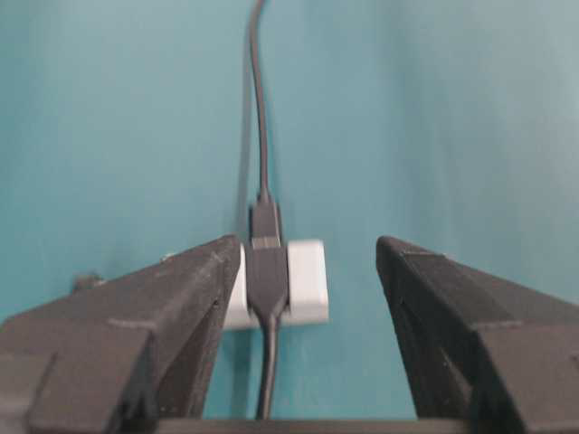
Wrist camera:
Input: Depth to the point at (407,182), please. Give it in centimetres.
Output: 26.9 cm.
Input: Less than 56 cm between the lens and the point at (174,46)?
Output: Yes.
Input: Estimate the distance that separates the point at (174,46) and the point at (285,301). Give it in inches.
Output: 6.6 in.
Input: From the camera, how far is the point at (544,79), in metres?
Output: 0.292 m.
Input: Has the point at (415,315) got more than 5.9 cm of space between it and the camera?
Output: Yes.
